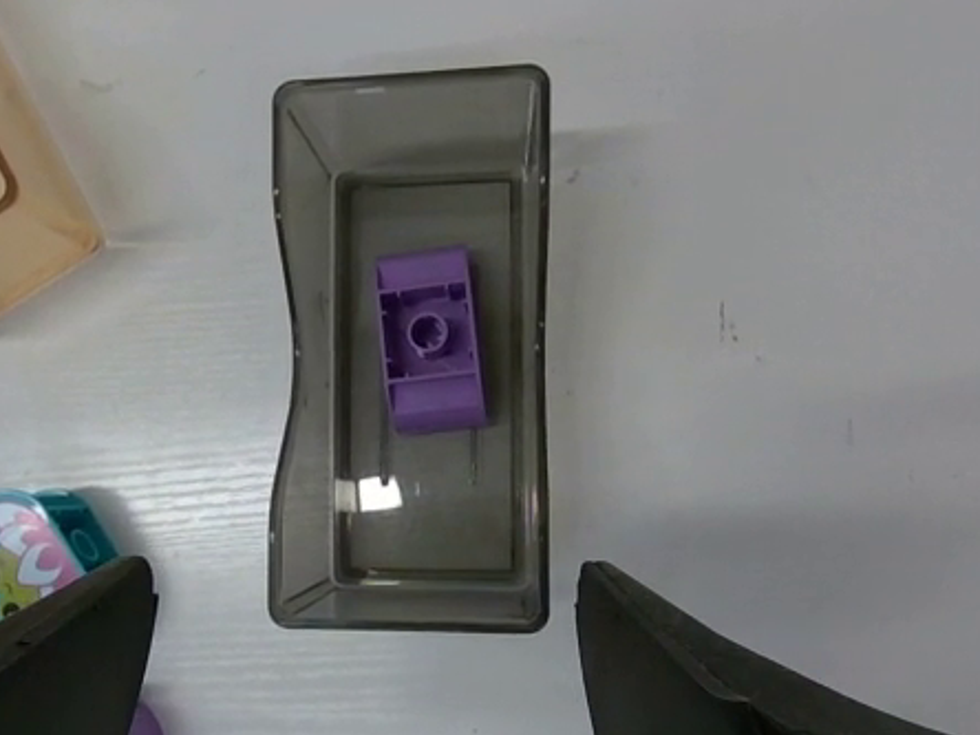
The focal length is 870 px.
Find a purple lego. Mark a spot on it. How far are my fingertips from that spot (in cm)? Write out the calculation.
Where the fingertips would meet: pixel (360, 579), depth ≈ 14.9 cm
Purple lego: pixel (427, 288), depth ≈ 28.5 cm
Forward = object depth − fingertip depth = 28.5 − 14.9 = 13.6 cm
Right of the fingertips ≈ 1.6 cm
Down from the fingertips ≈ -7.8 cm
Distance = √(forward² + right² + down²) = √(13.6² + 1.6² + (-7.8)²) = 15.8 cm
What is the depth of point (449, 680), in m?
0.31
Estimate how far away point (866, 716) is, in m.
0.08
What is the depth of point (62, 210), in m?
0.30
